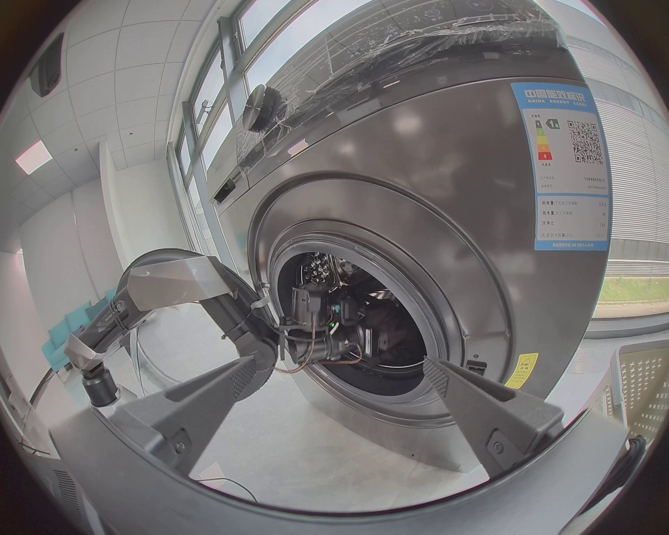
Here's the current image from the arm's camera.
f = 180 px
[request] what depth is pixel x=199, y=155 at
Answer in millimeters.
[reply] 1883 millimeters
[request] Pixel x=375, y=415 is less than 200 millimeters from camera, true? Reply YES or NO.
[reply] NO
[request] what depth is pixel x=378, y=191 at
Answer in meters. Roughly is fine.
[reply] 0.14 meters
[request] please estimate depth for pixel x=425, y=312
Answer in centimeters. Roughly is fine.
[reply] 16 centimeters
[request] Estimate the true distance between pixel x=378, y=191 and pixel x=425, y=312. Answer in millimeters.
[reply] 121 millimeters
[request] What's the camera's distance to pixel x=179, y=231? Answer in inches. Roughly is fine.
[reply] 108 inches
